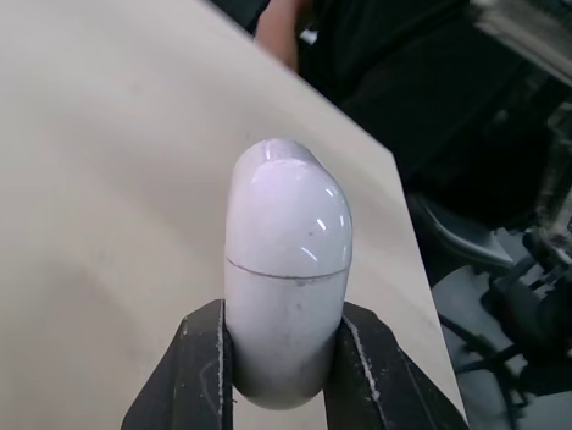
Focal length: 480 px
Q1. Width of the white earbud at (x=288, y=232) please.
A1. 1.9 cm

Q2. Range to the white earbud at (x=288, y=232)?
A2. 7.0 cm

